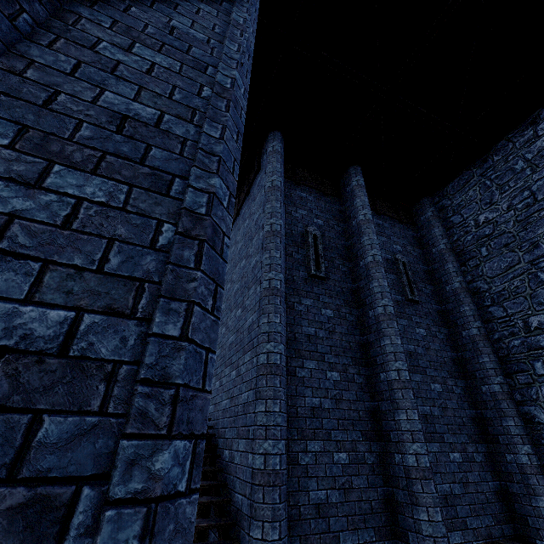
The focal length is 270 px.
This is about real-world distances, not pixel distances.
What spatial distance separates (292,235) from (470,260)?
19.1ft

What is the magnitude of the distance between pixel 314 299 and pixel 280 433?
10.9 feet

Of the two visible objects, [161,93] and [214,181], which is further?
[161,93]

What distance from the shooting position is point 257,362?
4.92 meters

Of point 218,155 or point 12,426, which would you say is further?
point 218,155

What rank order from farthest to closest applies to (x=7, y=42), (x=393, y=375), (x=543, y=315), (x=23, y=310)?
(x=543, y=315) → (x=393, y=375) → (x=7, y=42) → (x=23, y=310)

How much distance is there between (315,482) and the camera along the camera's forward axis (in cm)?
485

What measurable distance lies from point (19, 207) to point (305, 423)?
548 centimetres

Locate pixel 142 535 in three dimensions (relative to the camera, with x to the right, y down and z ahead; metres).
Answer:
(-0.42, 0.86, 0.88)

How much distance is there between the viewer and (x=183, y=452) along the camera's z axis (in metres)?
1.08

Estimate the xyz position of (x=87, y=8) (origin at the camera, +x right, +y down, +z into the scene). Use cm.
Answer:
(-144, -206, 213)

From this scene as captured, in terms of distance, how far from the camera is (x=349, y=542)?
4.62m

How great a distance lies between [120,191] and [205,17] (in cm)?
271

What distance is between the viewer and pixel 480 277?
822 cm

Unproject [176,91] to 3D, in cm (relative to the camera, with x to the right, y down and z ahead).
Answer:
(-73, -138, 208)

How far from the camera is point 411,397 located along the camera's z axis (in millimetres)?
5566

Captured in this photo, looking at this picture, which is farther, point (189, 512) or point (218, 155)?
point (218, 155)

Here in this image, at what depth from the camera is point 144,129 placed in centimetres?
176

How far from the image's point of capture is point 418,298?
8.38 metres

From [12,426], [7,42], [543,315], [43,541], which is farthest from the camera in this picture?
[543,315]

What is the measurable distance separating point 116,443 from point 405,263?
9.48 metres

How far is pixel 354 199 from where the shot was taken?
8.73m

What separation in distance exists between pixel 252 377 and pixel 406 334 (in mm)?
4855
